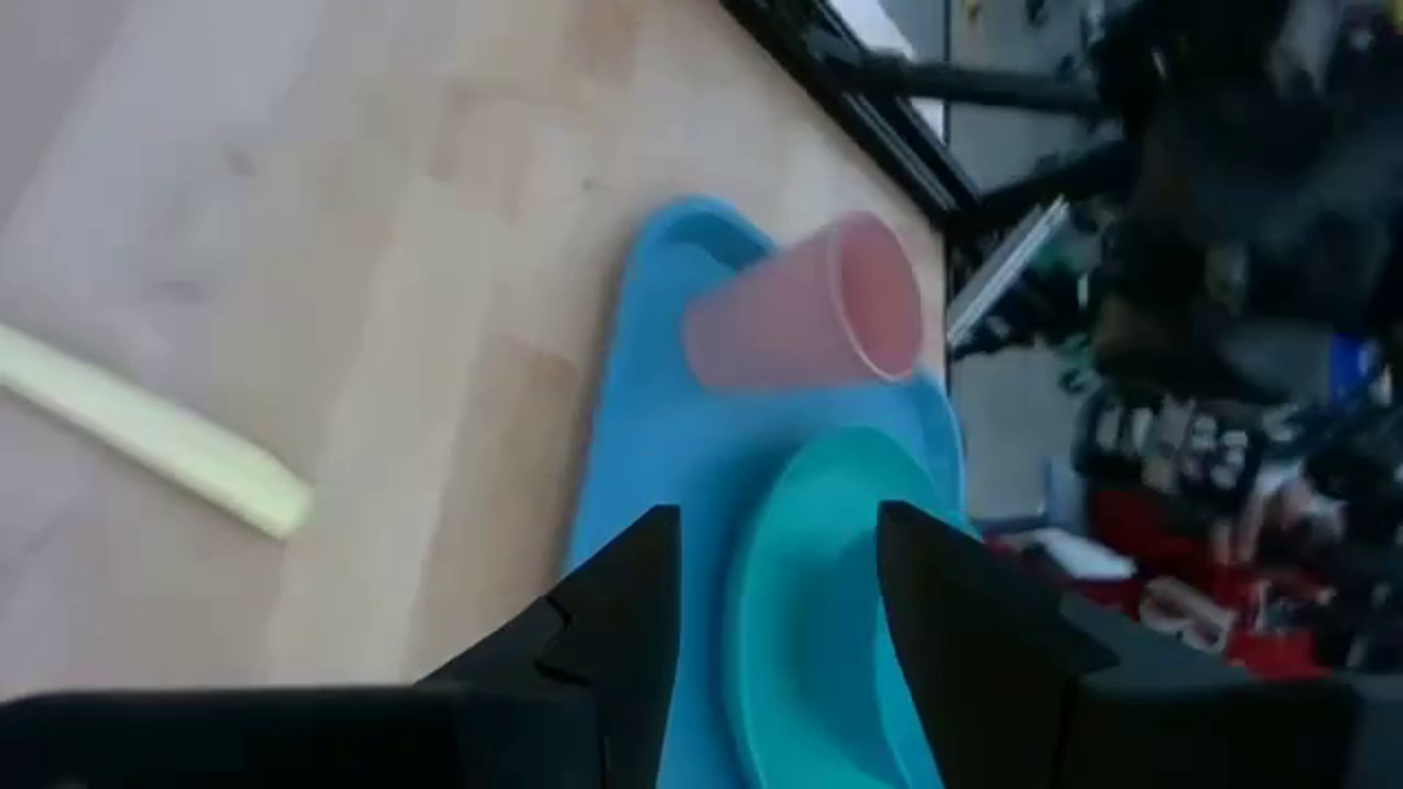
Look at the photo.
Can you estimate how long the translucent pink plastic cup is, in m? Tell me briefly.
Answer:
The estimated length of the translucent pink plastic cup is 0.115m.
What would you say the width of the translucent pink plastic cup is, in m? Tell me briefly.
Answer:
The real width of the translucent pink plastic cup is roughly 0.068m.
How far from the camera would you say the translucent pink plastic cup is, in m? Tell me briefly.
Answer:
Relative to the camera, the translucent pink plastic cup sits at a depth of 0.319m.
